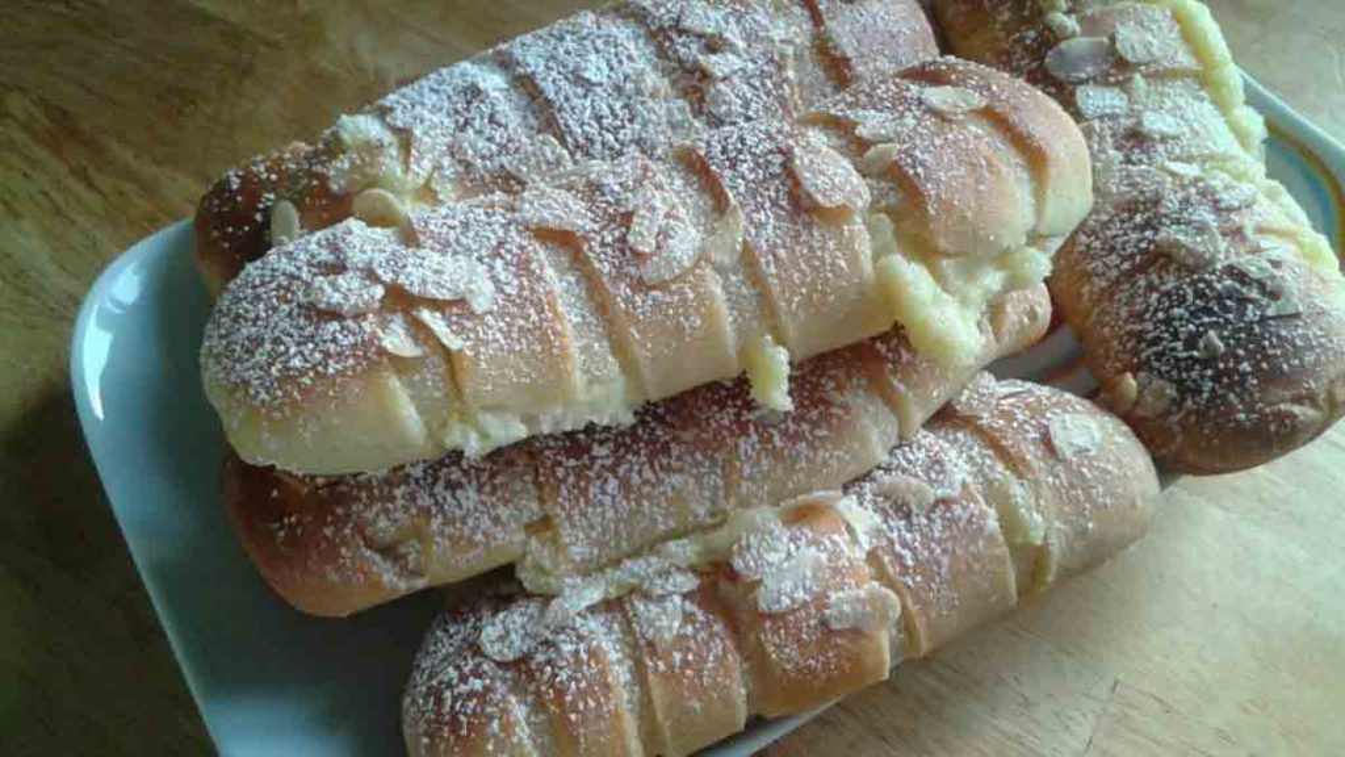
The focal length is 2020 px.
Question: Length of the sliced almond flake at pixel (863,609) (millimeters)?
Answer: 15 mm.

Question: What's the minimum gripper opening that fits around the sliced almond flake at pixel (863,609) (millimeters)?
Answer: 8 mm.

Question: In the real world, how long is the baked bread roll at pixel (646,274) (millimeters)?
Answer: 167 mm.

